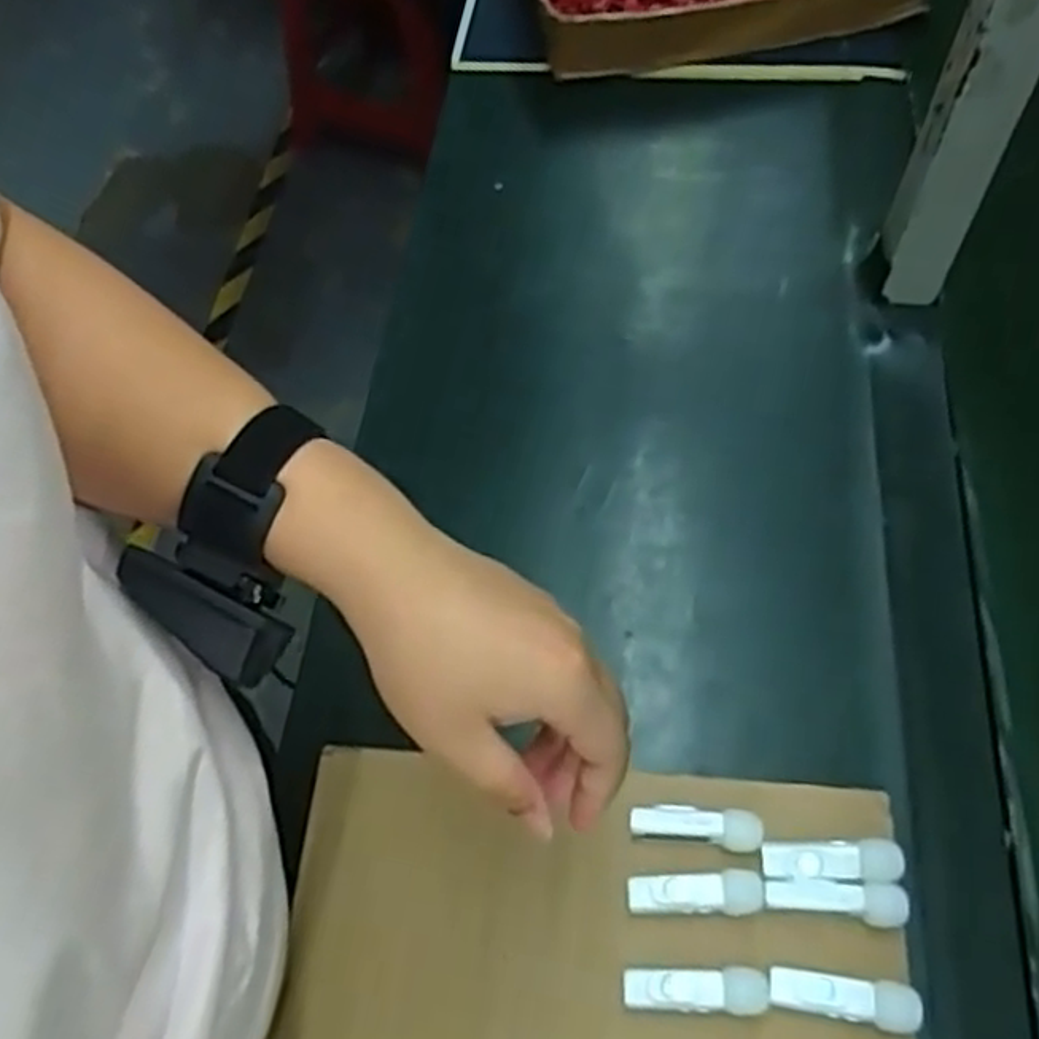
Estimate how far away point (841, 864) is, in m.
0.480
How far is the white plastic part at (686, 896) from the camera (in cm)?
48.7
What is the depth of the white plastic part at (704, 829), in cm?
50.2
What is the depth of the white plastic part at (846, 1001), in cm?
45.5
